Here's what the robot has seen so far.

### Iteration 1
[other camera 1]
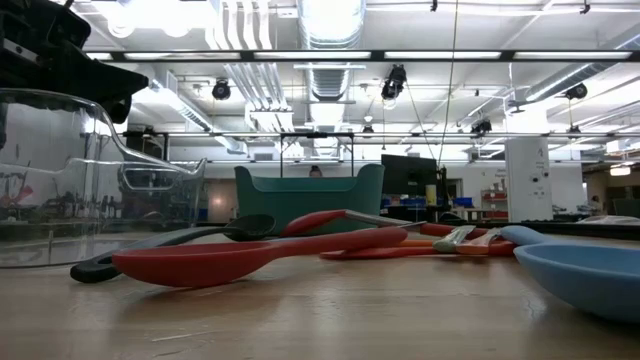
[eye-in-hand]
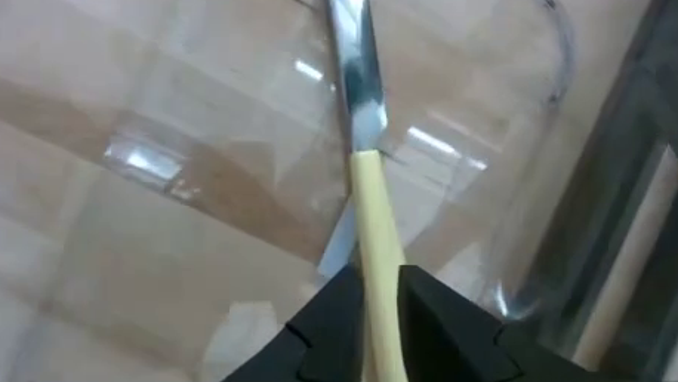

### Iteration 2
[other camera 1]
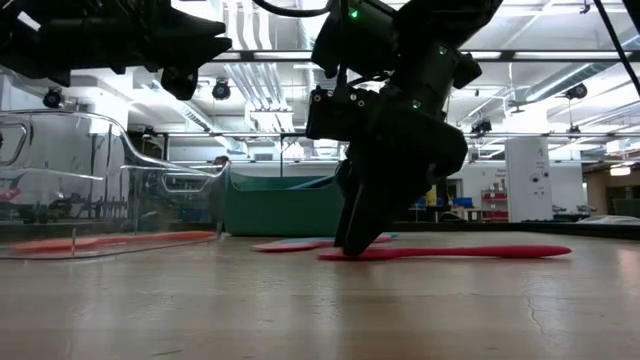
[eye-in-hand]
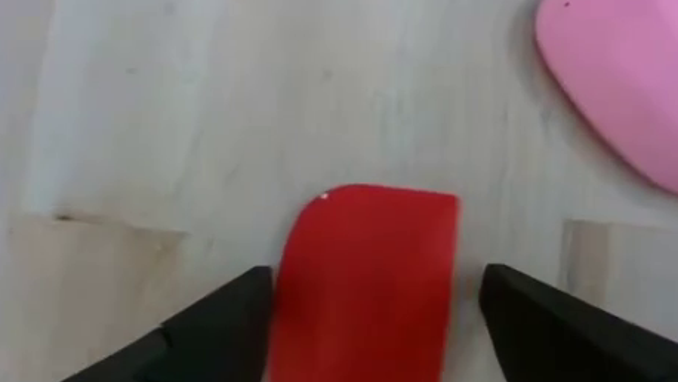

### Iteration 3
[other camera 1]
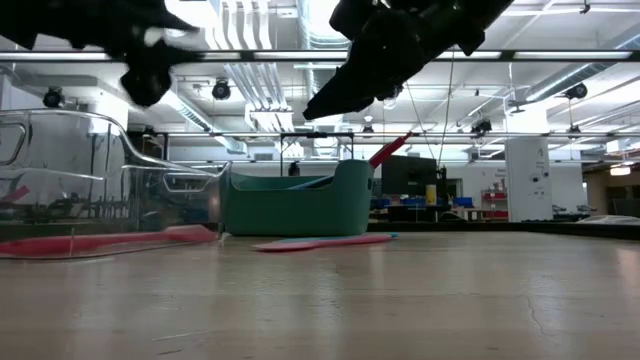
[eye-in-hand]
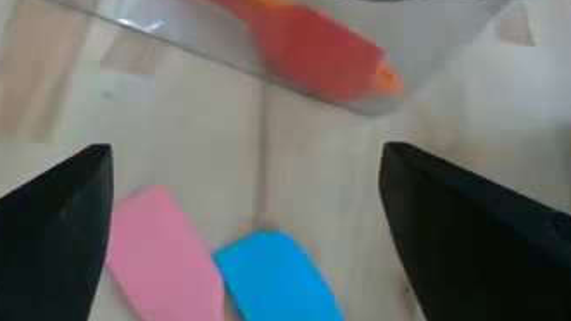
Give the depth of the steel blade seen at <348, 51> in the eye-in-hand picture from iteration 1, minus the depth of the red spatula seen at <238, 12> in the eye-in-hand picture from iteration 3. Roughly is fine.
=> -0.09 meters
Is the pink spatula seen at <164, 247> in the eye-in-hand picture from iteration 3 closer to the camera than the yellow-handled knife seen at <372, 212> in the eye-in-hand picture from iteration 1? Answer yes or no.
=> no
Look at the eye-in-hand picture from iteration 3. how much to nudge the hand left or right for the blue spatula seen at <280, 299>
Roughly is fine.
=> right: 0.02 meters
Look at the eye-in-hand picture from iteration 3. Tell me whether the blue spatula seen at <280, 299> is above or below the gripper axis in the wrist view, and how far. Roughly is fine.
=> down: 0.11 meters
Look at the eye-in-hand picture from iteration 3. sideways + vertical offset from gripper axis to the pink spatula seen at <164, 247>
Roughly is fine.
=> left: 0.03 meters and down: 0.10 meters
